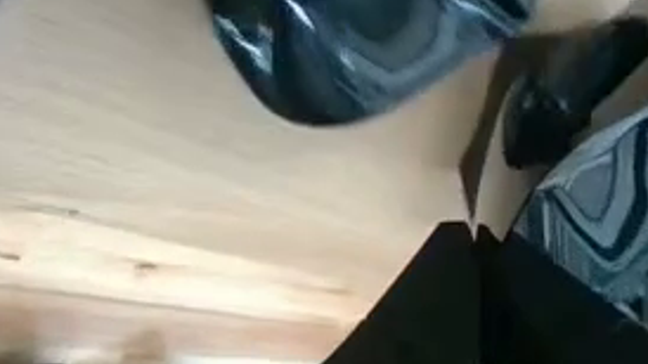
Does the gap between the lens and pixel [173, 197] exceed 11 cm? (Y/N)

Y

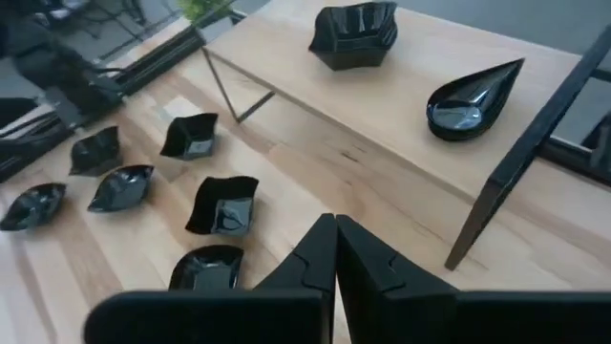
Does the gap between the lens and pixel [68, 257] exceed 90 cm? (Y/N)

N

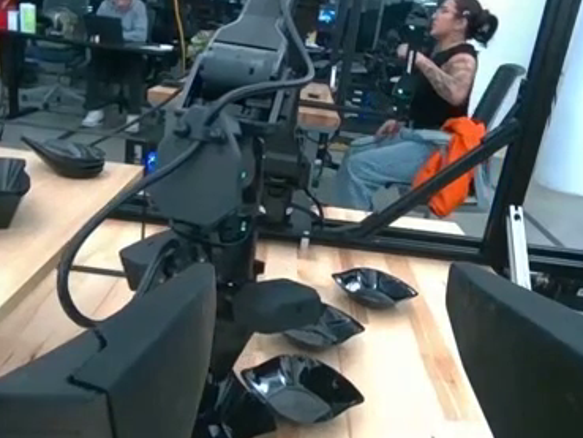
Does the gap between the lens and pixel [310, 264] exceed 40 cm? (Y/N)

Y

